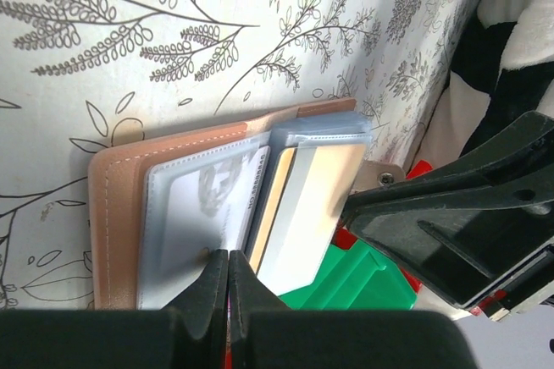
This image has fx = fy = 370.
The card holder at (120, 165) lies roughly 0.07 metres from the fingertips.
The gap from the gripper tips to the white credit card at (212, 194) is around 0.03 metres.
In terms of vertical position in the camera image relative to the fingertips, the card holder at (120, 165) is further up.
